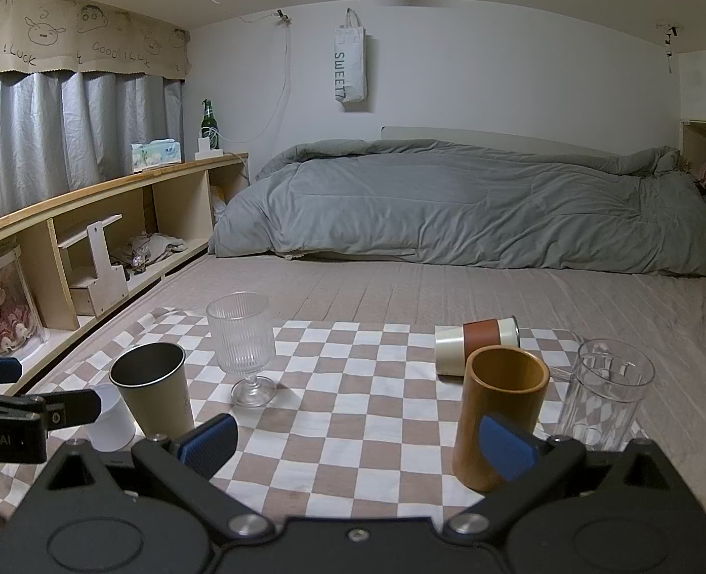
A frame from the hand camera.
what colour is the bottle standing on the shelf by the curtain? the bottle is green.
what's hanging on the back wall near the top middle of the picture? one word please bag
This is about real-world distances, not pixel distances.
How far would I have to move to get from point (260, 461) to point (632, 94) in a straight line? 179.7 cm
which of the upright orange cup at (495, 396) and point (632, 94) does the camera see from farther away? point (632, 94)
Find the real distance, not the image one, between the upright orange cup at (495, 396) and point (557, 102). 144.8 cm
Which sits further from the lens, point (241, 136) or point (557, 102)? point (241, 136)
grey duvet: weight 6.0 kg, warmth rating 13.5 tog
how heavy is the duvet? the duvet weighs 6.0 kg.
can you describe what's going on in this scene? it's a bedroom seen from behind a dark gripper, with several cups and glasses set out on a checkered cloth. behind them there's a bulky bedspread against a pale wall, with a hanging bag above it. a low wooden shelf and a curtain run along the left side.
